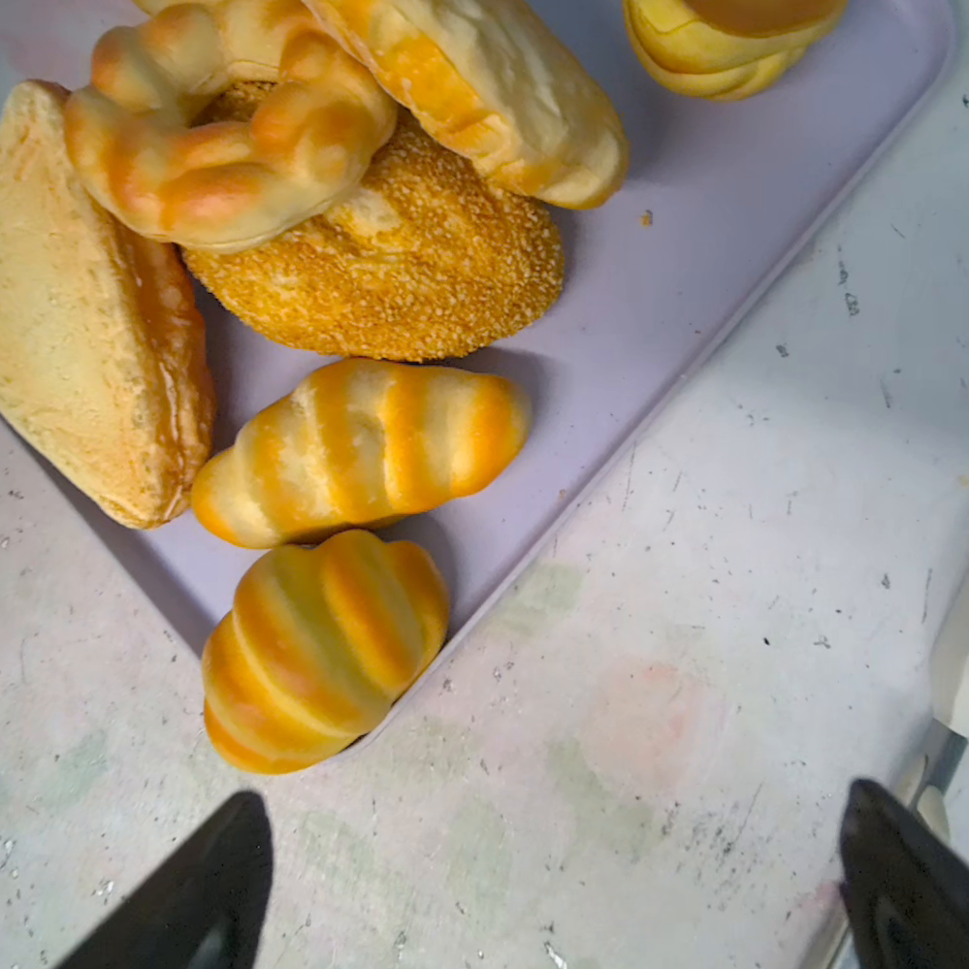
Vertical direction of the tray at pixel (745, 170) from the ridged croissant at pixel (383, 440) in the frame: up
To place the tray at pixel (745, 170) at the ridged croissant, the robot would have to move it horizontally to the left in the image.
